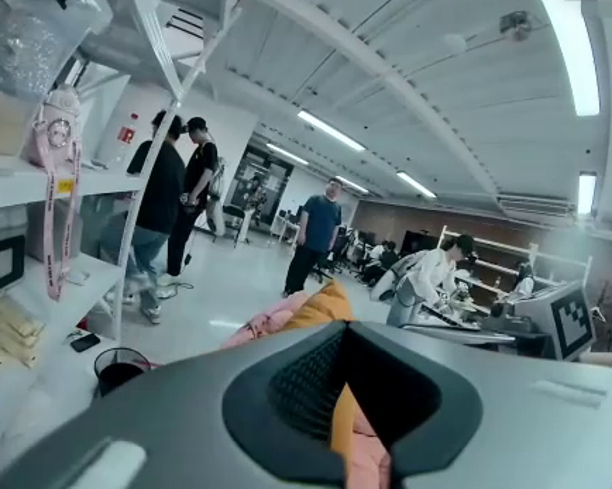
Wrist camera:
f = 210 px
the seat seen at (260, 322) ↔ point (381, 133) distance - 11.7ft.
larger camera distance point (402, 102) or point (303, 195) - Point (303, 195).
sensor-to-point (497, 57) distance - 2.9ft.
